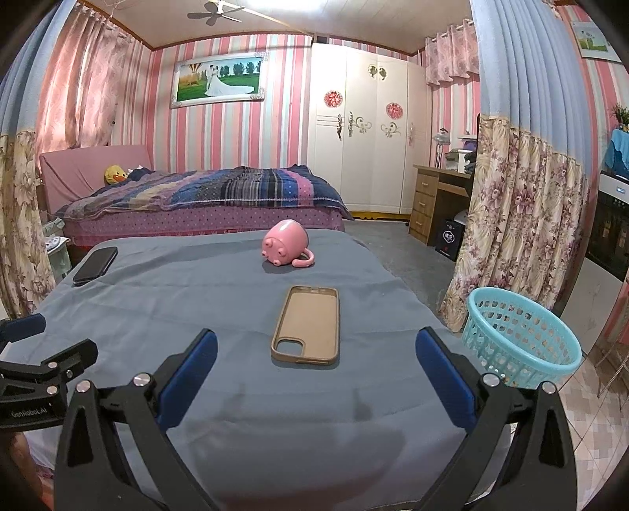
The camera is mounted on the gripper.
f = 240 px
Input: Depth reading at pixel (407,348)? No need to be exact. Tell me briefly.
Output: The range from the camera to pixel (407,348) is 0.3 metres.
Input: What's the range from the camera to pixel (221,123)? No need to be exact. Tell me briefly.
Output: The depth of pixel (221,123) is 2.7 metres.
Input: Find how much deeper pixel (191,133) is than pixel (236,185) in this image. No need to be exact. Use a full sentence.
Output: The depth of pixel (191,133) minus the depth of pixel (236,185) comes out to 1.4 metres.
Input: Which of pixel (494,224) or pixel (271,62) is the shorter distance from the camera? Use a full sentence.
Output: Of pixel (494,224) and pixel (271,62), the one in front from the camera's view is pixel (494,224).
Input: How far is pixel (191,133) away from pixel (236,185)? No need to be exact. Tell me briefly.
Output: Between pixel (191,133) and pixel (236,185), the distance is 2.2 metres.
